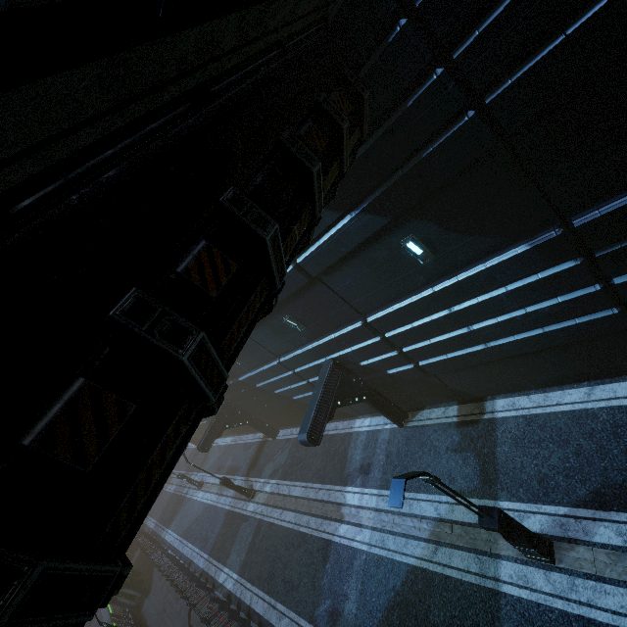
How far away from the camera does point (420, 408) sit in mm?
14516

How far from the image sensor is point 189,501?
2920cm

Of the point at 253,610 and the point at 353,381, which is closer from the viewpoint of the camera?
the point at 353,381

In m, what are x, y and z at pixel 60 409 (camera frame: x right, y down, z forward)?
(-1.38, 0.52, 1.71)

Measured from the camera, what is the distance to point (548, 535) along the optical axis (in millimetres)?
8445

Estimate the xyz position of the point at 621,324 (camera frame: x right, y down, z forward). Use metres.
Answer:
(7.62, 0.28, 7.76)

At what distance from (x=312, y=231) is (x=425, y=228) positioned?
4.53m

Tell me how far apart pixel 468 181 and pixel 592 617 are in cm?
1006

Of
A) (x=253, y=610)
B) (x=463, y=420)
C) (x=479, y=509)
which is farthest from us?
(x=253, y=610)

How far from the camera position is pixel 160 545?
26859 mm

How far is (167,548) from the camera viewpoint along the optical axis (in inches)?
1051

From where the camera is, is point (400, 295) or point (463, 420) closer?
point (400, 295)

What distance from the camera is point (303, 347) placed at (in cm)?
1387

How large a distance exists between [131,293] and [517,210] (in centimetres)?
762

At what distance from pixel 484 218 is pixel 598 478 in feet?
25.0

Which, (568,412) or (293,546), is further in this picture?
(293,546)

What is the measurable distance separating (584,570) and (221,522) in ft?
70.3

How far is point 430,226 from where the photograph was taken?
771 cm

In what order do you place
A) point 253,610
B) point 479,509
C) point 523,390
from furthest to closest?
1. point 253,610
2. point 523,390
3. point 479,509

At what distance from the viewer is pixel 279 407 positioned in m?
20.0

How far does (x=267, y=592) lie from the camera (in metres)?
14.9

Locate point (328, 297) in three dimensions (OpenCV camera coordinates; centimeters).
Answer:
(53, -56, 1090)

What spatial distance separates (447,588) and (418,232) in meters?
10.5
